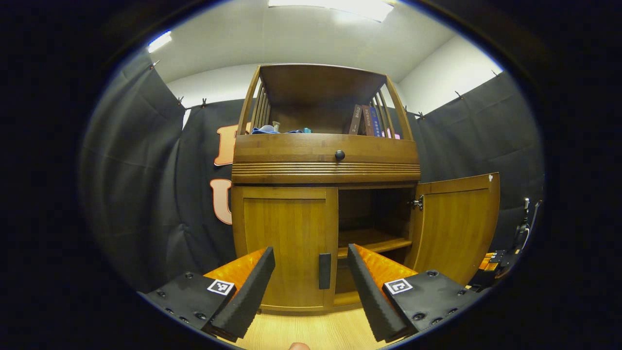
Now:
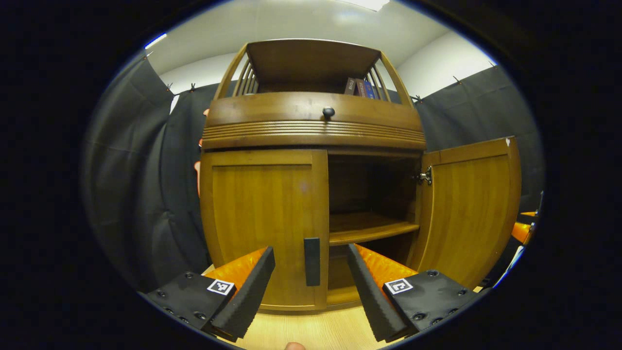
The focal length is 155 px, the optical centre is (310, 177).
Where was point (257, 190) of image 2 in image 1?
[282, 218]
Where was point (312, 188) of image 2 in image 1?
[326, 216]
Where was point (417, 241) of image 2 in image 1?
[410, 254]
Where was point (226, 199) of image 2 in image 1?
[256, 225]
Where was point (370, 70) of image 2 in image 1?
[375, 94]
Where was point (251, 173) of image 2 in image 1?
[277, 205]
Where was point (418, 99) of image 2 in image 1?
[420, 116]
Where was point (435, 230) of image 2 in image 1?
[424, 247]
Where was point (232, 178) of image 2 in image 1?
[260, 208]
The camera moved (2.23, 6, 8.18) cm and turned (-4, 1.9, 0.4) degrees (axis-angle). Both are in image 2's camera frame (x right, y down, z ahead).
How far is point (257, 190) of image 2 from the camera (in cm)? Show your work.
Match in image 1: (282, 218)
Lens distortion: too large to triangulate
Estimated depth: about 28.2 cm
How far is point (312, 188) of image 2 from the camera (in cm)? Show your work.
Match in image 1: (326, 216)
Lens distortion: too large to triangulate
Estimated depth: about 29.5 cm
